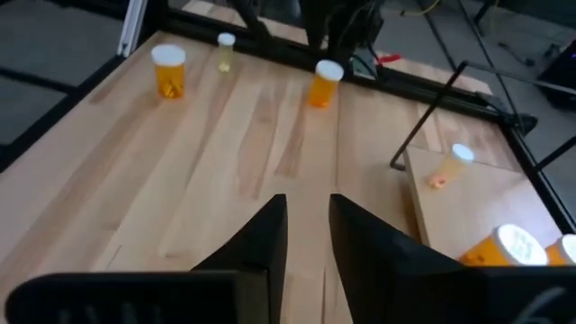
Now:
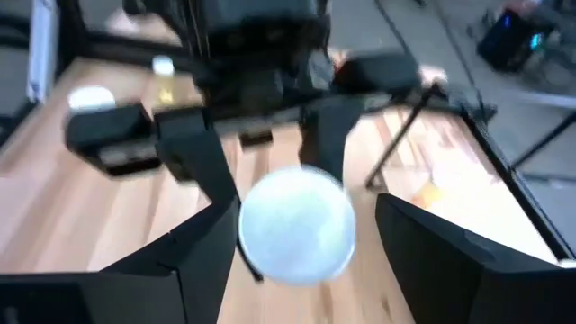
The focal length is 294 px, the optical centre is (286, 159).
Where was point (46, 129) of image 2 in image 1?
[128, 77]
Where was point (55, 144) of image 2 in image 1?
[133, 89]
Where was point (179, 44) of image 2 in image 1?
[243, 25]
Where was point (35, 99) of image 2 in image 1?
[121, 56]
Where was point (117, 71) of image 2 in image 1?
[186, 43]
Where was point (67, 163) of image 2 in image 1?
[140, 105]
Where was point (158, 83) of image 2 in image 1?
[220, 56]
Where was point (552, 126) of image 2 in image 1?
out of view
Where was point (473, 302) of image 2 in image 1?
on the gripper
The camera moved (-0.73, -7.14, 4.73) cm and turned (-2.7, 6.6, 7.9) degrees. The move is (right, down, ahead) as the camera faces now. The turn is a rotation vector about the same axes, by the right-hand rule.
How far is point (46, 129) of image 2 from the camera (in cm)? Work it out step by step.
Same point in image 1: (128, 77)
Lens distortion: small
With the camera's turn undone = (128, 77) rotated by (2.7, -6.6, -7.9) degrees = (67, 82)
Shift in y = 82 − 129 = -47 px
Pixels from centre = 82 − 159 = -77 px
Depth = (focal length × move down − pixels from centre × move ahead) ÷ shift = (294 × (-7.14) − (-77) × 4.73) ÷ (-47) = (-2099.16 − (-364.21)) ÷ (-47) = -1734.95 ÷ (-47) = 36.9 cm
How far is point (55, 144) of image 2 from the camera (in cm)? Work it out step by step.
Same point in image 1: (133, 89)
Lens distortion: small
With the camera's turn undone = (133, 89) rotated by (2.7, -6.6, -7.9) degrees = (75, 95)
Shift in y = 95 − 144 = -49 px
Pixels from centre = 95 − 159 = -64 px
Depth = (focal length × move down − pixels from centre × move ahead) ÷ shift = (294 × (-7.14) − (-64) × 4.73) ÷ (-49) = (-2099.16 − (-302.72)) ÷ (-49) = -1796.44 ÷ (-49) = 36.7 cm
